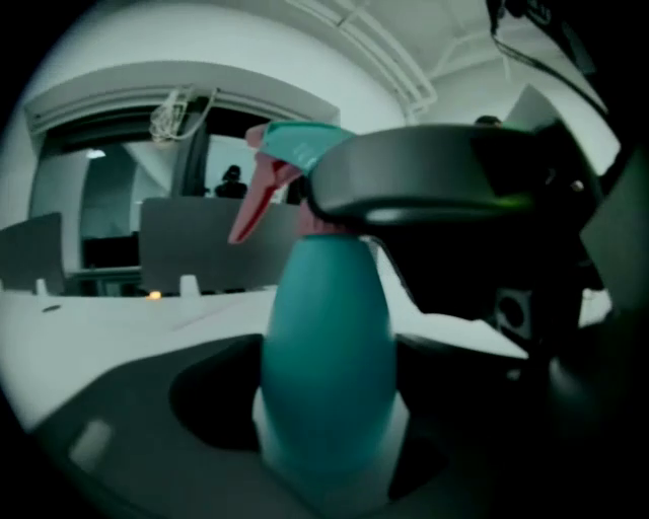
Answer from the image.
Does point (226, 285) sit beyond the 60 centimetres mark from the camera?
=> no
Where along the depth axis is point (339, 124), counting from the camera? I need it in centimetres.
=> approx. 73.7 centimetres
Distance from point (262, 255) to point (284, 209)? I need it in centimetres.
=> approx. 14.4 centimetres
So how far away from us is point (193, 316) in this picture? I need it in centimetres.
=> approx. 22.0 centimetres
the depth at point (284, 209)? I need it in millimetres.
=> approx. 411 millimetres
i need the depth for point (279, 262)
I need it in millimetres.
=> approx. 422 millimetres
